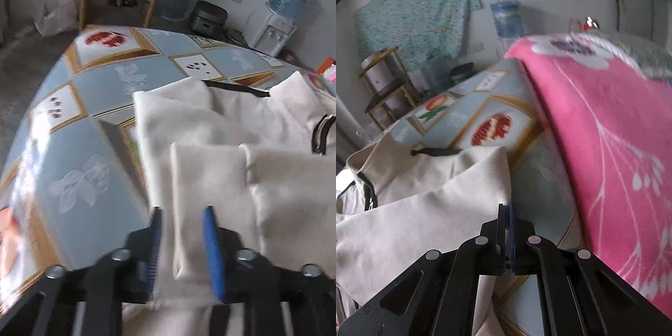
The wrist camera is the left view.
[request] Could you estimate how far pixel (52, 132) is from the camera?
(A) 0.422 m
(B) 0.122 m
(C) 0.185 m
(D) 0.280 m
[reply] C
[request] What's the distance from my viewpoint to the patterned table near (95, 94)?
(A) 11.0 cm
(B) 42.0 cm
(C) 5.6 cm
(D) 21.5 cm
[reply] D
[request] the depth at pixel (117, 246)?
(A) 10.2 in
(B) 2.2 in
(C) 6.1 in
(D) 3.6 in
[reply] C
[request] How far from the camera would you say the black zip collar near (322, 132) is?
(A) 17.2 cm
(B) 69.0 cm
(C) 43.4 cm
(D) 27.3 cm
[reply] D
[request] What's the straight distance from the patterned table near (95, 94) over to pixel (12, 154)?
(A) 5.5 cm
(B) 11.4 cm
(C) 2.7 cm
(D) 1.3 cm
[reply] B
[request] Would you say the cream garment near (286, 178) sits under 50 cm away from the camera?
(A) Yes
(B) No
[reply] A
